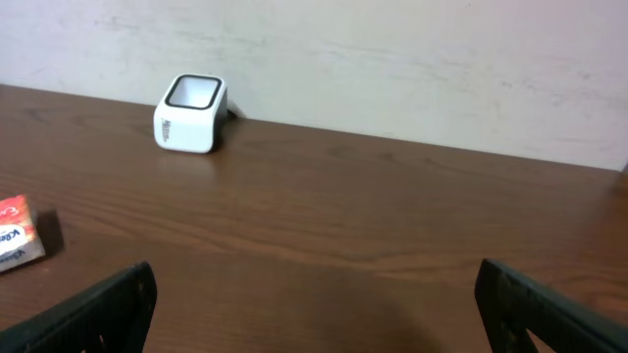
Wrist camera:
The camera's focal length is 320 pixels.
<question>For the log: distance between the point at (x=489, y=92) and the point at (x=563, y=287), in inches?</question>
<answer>Somewhere around 13.8in.</answer>
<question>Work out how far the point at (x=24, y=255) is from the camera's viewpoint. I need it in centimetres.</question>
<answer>It's roughly 27.1cm from the lens.</answer>
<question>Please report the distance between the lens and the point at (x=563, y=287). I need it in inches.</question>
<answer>I'd say 13.0in.</answer>
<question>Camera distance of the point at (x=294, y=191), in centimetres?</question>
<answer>I'd estimate 42.7cm.</answer>
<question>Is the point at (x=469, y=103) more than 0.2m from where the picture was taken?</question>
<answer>Yes.</answer>
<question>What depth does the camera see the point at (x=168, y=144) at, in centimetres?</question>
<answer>Around 47.4cm.</answer>
